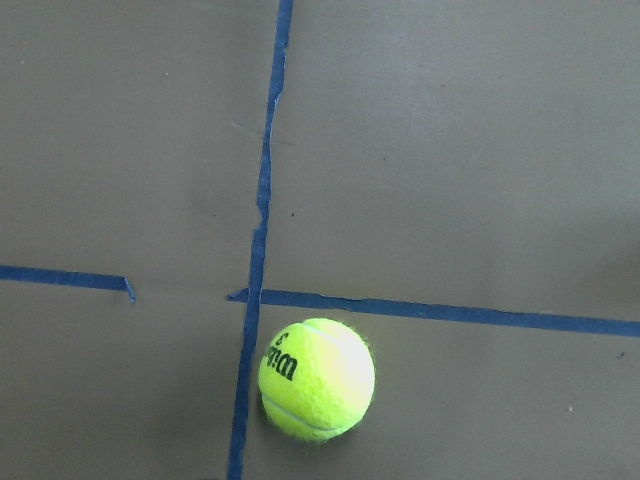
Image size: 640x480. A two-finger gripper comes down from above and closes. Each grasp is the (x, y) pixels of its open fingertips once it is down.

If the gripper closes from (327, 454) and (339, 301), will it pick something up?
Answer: Yes

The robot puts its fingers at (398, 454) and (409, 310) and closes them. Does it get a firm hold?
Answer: No

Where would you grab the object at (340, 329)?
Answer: [[246, 354], [389, 398]]

